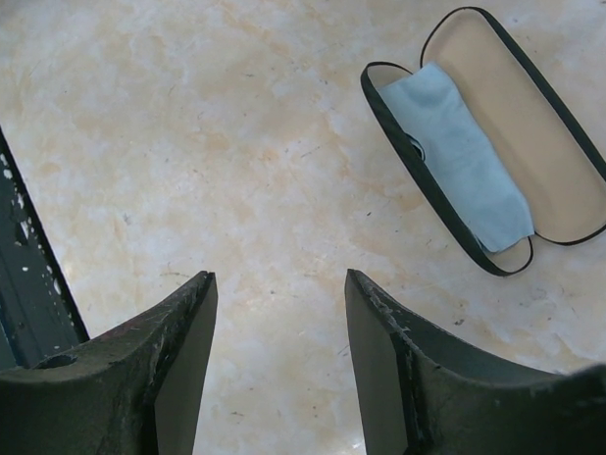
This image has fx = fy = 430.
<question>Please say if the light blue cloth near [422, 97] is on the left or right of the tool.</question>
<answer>Right.</answer>
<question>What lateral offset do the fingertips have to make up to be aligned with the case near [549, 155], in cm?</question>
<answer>Right 17.5 cm.</answer>
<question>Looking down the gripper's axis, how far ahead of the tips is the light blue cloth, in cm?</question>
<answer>17.3 cm.</answer>
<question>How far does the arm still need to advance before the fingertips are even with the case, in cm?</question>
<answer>13.3 cm.</answer>
